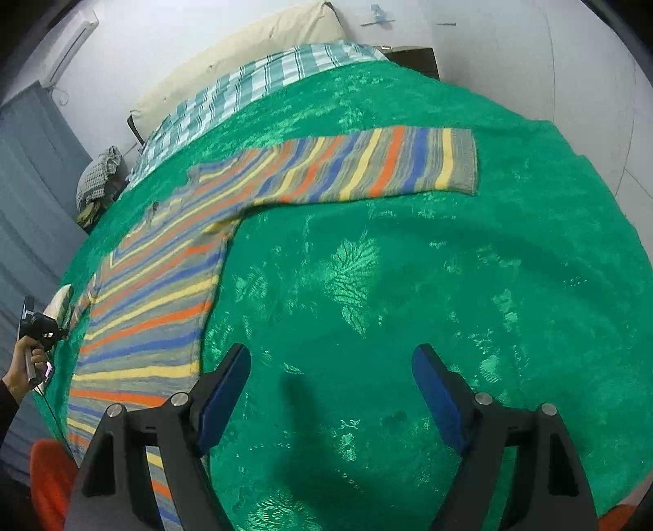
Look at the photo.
In three-dimensional space, how far apart are the surface at (312, 153) and the surface at (334, 148) in inches?
1.1 inches

From this vantage point, how far off is the surface at (334, 148) in inches?
11.1 inches

Check whether the surface at (229, 401) lies at a greater depth than the surface at (501, 97).
no

What's the camera depth reading for the surface at (334, 431) in inches?
4.9 inches

Guess how far the surface at (312, 153) is from the lens. [inches]
11.5 inches

